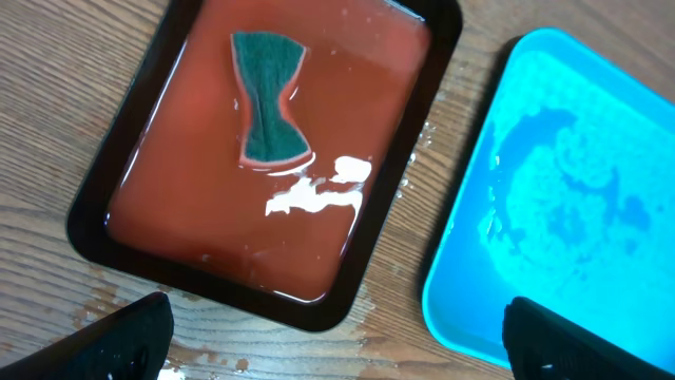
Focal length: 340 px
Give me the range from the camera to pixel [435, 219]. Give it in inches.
I'd estimate 12.0 in.
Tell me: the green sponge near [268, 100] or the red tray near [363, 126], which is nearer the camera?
The green sponge is closest.
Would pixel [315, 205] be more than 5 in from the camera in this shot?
Yes.
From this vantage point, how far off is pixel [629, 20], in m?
0.356 m.
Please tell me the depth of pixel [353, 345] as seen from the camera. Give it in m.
Pixel [353, 345] sits about 0.288 m away.
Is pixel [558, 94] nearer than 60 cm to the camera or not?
Yes.
